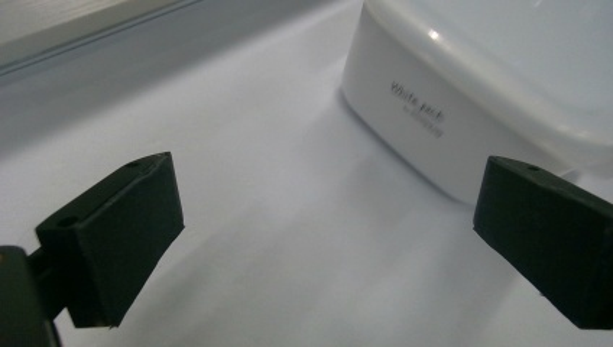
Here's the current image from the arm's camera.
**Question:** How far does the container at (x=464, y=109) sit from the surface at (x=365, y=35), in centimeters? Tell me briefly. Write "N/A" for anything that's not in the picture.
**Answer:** Straight-line distance, the surface at (x=365, y=35) to the container at (x=464, y=109): 4.9cm.

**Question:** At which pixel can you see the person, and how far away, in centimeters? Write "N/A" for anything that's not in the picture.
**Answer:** N/A

